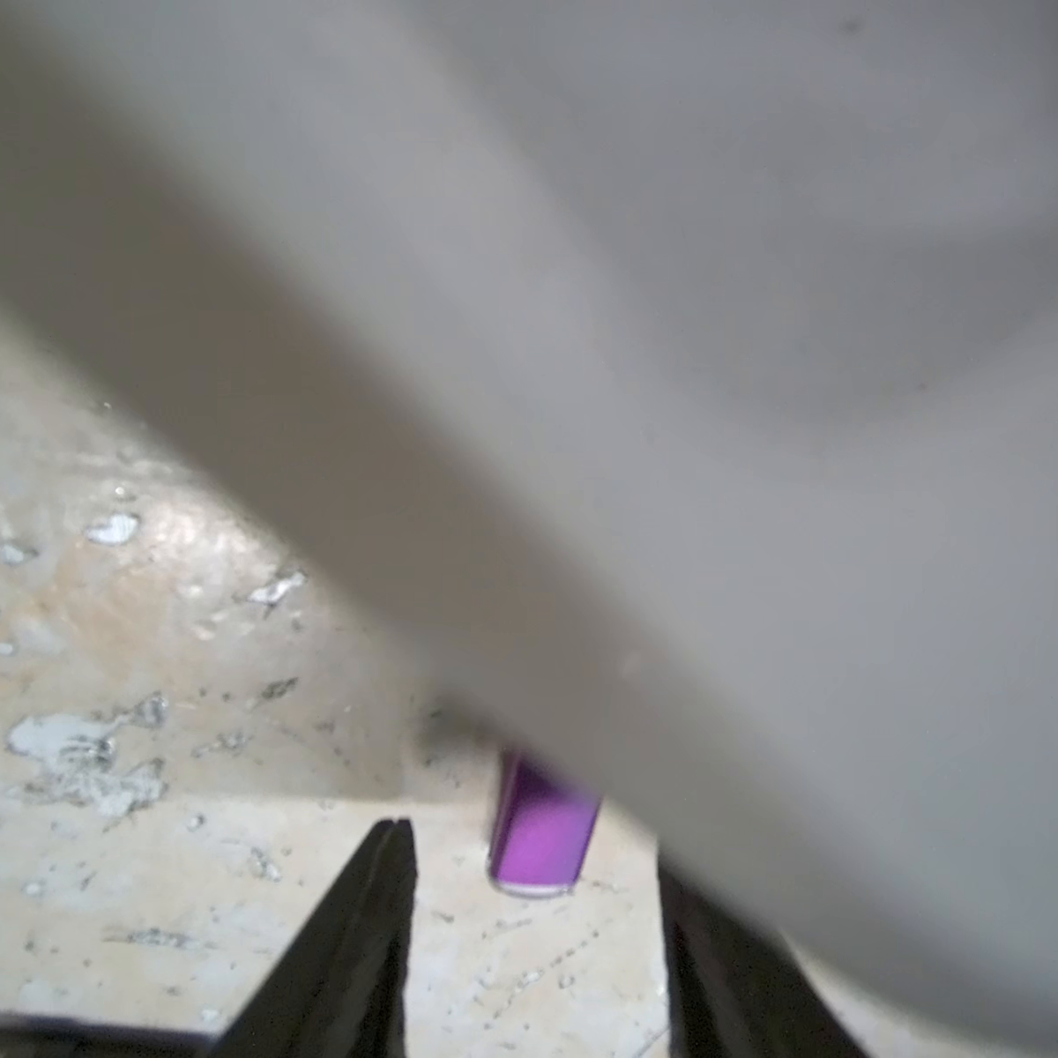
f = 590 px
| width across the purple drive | 1.7 centimetres |
